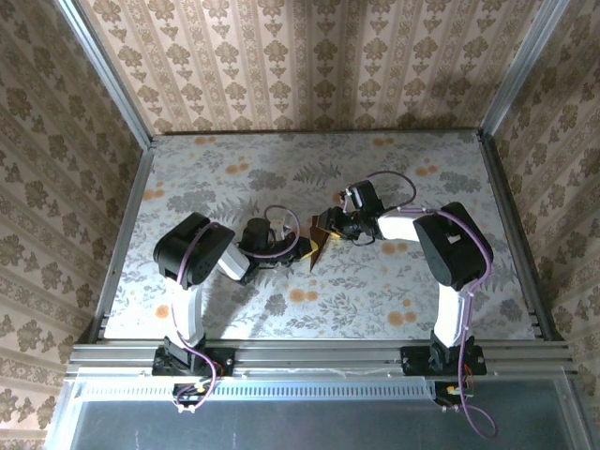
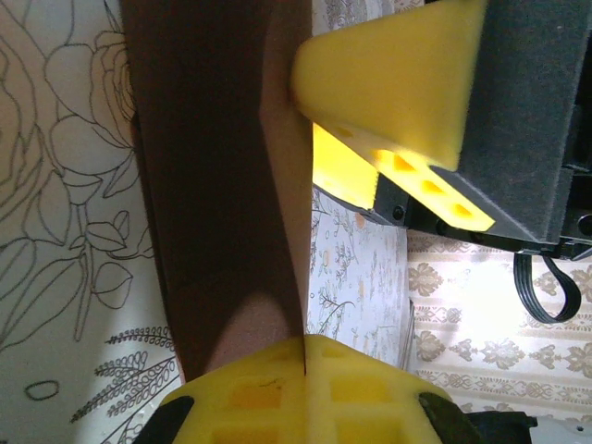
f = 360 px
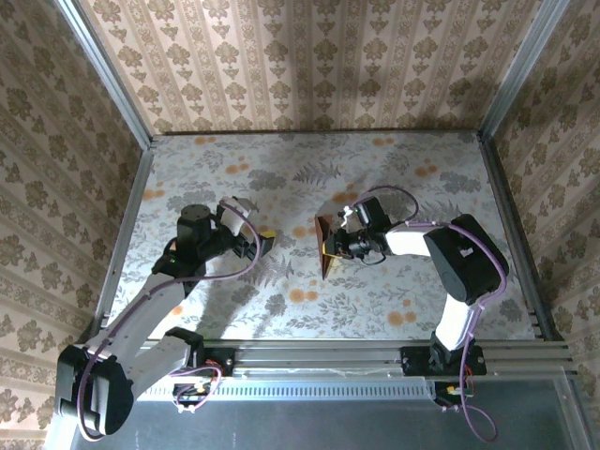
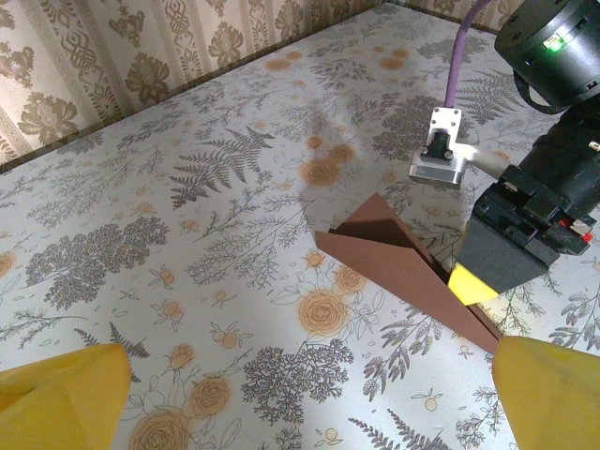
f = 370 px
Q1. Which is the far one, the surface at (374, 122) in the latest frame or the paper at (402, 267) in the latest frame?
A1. surface at (374, 122) in the latest frame

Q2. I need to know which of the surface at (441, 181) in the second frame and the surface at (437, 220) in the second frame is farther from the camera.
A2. surface at (437, 220) in the second frame

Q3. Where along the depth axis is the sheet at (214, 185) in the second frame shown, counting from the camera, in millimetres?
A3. 88

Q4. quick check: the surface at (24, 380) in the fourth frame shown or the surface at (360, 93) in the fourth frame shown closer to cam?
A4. surface at (24, 380) in the fourth frame shown

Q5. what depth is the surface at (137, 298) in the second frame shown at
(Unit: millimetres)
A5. 78

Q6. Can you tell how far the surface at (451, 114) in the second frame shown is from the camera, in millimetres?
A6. 68

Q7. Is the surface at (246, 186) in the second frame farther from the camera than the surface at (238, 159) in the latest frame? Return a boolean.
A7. false

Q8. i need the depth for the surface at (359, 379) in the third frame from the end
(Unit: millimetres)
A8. 71

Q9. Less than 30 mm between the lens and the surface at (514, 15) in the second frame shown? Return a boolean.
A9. false

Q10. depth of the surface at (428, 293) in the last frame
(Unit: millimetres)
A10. 282

